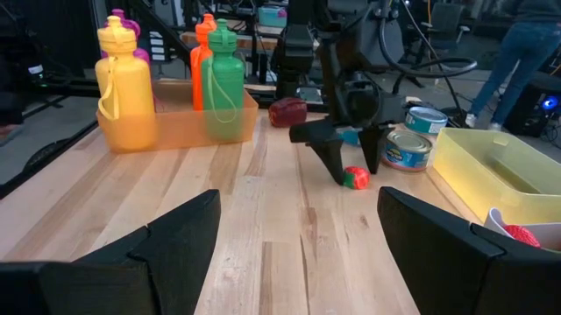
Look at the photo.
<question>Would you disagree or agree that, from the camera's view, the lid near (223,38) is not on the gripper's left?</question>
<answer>Disagree</answer>
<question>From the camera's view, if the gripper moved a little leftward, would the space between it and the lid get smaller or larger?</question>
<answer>Smaller</answer>
